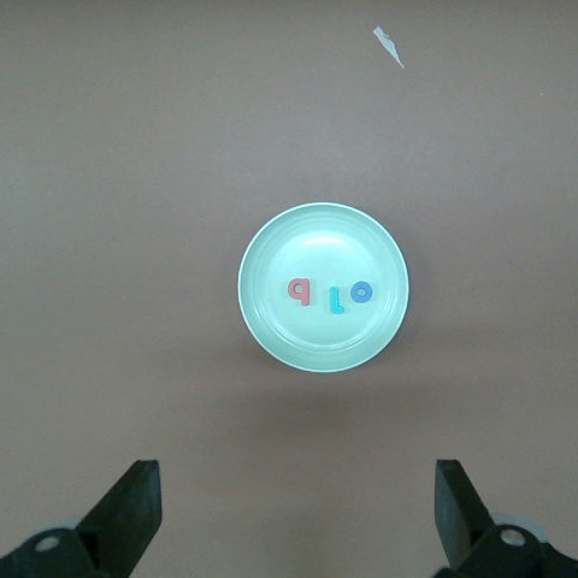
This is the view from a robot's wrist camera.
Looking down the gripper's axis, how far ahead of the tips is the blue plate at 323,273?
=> 39.7 centimetres
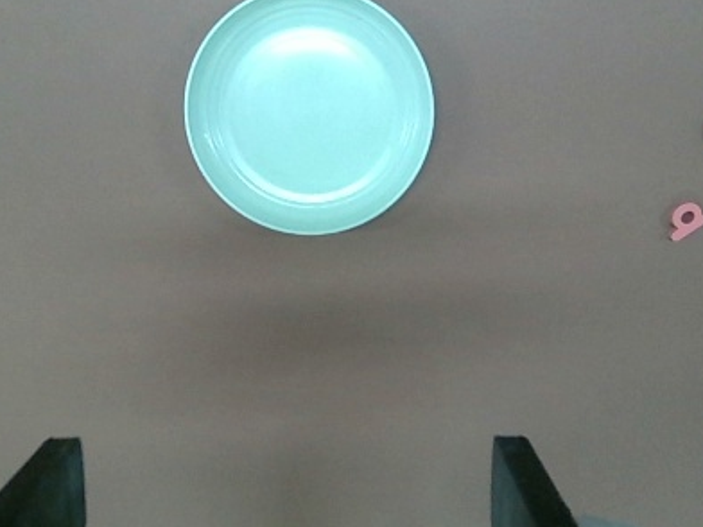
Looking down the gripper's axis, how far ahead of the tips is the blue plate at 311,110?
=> 41.1 centimetres
